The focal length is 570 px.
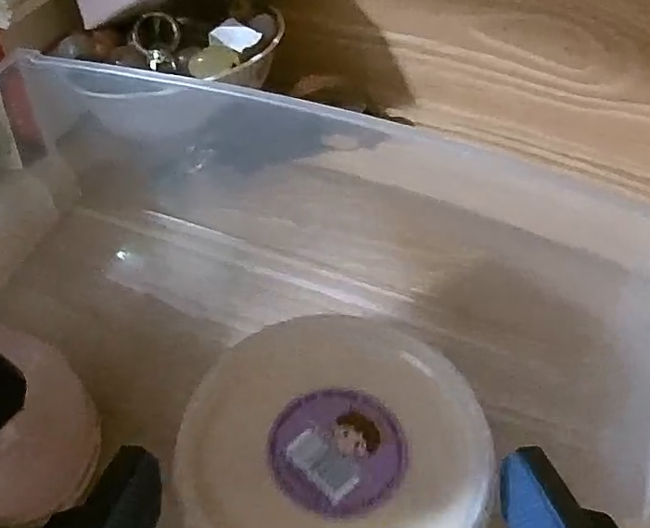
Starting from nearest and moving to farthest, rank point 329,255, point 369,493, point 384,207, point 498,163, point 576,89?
point 369,493 < point 498,163 < point 384,207 < point 329,255 < point 576,89

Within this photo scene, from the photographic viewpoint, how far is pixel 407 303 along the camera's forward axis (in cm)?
21.5

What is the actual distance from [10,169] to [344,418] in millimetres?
193

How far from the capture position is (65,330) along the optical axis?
0.210 metres

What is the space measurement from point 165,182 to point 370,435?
157 mm

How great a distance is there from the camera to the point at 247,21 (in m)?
0.248

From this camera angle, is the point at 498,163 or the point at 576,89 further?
the point at 576,89

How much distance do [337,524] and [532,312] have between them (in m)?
0.135

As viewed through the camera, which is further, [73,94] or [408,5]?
[408,5]

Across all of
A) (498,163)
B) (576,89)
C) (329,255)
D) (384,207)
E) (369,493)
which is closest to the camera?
(369,493)

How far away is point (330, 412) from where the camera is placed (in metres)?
0.119

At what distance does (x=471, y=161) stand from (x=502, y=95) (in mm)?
131

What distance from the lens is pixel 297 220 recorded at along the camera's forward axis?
22.5cm

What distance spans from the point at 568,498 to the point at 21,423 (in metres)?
0.147

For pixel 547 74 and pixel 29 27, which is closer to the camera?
pixel 29 27

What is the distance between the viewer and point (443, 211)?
0.186m

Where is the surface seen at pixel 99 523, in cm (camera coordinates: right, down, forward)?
(-3.7, 4.2, 8.2)

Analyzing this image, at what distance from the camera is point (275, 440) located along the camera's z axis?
0.375ft

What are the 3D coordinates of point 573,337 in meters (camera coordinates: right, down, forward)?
(0.095, 0.027, 0.203)

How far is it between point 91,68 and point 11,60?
0.044 meters

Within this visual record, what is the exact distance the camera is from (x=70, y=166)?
249mm

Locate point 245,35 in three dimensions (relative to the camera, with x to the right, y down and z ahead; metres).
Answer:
(-0.035, -0.102, 0.239)

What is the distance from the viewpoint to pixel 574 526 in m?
0.081
